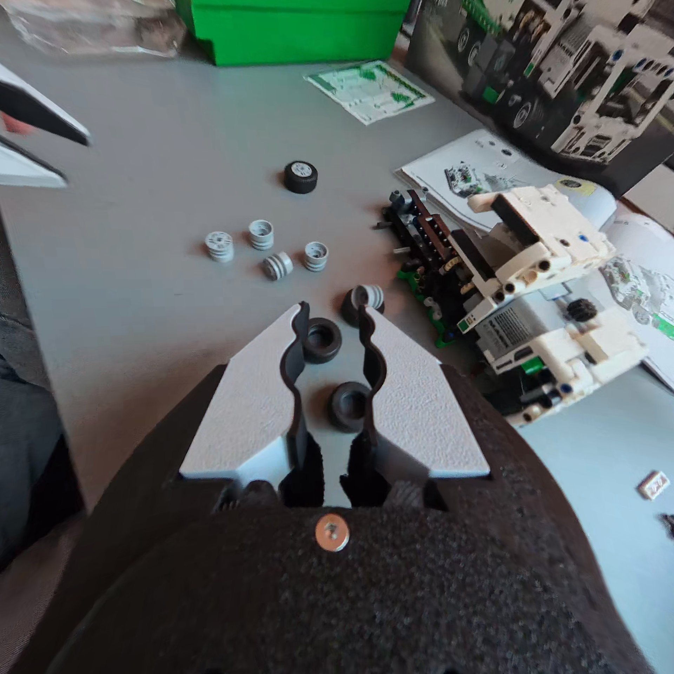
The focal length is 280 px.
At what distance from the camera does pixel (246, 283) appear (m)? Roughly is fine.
0.21 metres
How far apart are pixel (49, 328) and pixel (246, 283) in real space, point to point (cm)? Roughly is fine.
12 centimetres
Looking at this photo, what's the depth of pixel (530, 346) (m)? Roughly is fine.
0.15 metres
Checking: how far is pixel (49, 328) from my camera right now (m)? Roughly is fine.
0.17 metres
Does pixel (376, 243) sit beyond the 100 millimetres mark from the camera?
yep
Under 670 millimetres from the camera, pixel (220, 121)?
yep
